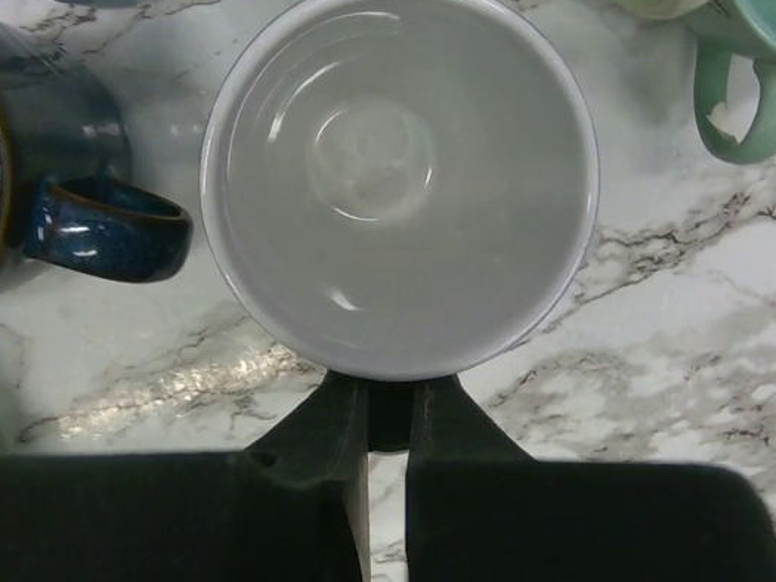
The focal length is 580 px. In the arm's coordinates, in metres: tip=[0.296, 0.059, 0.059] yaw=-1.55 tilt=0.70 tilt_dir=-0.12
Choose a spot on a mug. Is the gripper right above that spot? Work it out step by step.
Mug: pixel (399, 172)
Spot straight below the gripper: (390, 311)
Gap right in the picture ≈ 0.000 m
Gap up in the picture ≈ 0.046 m
Picture right, in the arm's axes = (cos(yaw), sin(yaw)) = (cos(-1.55), sin(-1.55)) = (0.021, -1.000)
Picture up, in the arm's axes = (-sin(yaw), cos(yaw)) = (1.000, 0.021)
Move = gap right × picture right + gap up × picture up = 0.000 × (0.021, -1.000) + 0.046 × (1.000, 0.021) = (0.046, 0.001) m
Goal = tip + move = (0.296, 0.059) + (0.046, 0.001) = (0.342, 0.060) m
Length of the move = √(0.046² + 0.001²) = 0.046 m
Lined up (within 0.02 m)? 0.046 ≥ 0.02, so no
